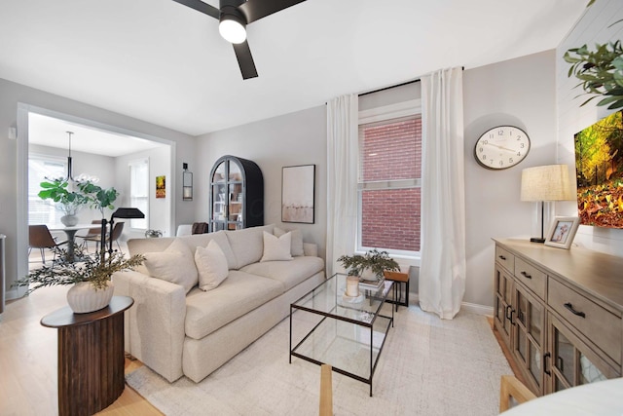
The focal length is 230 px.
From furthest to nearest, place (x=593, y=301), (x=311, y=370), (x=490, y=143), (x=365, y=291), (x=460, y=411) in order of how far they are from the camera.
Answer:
(x=490, y=143) → (x=365, y=291) → (x=311, y=370) → (x=460, y=411) → (x=593, y=301)

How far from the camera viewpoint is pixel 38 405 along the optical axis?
54.8 inches

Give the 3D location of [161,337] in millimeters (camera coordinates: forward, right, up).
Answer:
(1555, -1019, -877)

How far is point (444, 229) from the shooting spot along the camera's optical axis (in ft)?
8.32

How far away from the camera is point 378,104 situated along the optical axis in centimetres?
305

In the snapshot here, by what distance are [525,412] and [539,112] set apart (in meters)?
2.96

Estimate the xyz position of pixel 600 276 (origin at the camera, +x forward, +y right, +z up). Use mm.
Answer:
(1076, 1354, -320)

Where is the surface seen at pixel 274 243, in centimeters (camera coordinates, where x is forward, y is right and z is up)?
(305, -50, -47)

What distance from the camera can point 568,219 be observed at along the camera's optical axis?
5.81 ft

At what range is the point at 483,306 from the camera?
2516 mm

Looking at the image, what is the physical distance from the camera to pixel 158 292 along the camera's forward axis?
155 centimetres

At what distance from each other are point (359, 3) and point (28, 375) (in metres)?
3.63

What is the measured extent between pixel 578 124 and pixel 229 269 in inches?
138

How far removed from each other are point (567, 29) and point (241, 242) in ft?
12.3

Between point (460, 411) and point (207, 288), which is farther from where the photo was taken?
point (207, 288)

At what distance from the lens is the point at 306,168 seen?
11.8ft

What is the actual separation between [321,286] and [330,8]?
2380 mm

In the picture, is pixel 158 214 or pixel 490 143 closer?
pixel 490 143

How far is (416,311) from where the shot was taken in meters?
2.62

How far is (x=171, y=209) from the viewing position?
4.65 metres

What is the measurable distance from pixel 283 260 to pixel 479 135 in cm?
269

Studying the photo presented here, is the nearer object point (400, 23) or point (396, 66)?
point (400, 23)

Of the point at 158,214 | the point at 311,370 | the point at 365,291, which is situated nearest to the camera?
the point at 311,370
